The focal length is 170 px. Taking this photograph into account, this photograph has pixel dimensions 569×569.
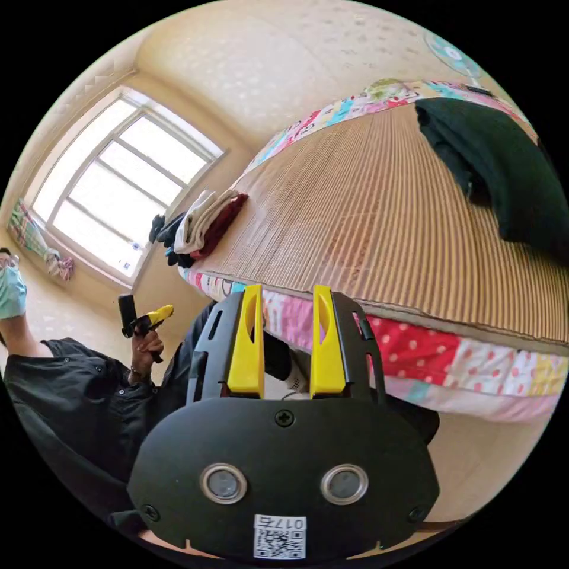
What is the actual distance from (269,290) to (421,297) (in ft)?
0.66

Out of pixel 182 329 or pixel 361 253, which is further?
pixel 182 329

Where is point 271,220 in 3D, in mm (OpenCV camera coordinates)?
(-32, -160, 365)

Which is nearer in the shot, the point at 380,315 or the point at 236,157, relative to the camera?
the point at 380,315

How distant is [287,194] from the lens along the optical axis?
38.3cm

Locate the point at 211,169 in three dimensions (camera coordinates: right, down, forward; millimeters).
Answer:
(-728, -1192, 1288)

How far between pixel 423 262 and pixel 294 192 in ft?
1.11

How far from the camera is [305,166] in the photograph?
40.4 cm

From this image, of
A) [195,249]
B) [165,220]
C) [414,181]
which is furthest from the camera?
[165,220]

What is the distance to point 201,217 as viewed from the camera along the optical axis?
0.50 metres

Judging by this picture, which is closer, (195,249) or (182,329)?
(195,249)

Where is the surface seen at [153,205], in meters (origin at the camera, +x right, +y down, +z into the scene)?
(-1.271, -0.809, 1.174)

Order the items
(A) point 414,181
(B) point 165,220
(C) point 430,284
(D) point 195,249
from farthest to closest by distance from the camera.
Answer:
(B) point 165,220 → (D) point 195,249 → (A) point 414,181 → (C) point 430,284

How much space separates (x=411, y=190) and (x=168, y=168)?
2.04 meters

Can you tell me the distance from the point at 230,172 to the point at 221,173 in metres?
0.10

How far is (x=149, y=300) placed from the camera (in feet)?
4.04

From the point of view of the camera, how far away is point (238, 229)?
1.618 feet

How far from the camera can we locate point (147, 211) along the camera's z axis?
1.15 m

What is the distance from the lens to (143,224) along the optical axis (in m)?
1.15

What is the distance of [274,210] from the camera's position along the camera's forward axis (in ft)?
1.25

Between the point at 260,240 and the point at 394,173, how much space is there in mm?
287

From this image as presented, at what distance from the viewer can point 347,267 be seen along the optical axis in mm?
181

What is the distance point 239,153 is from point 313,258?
1933mm
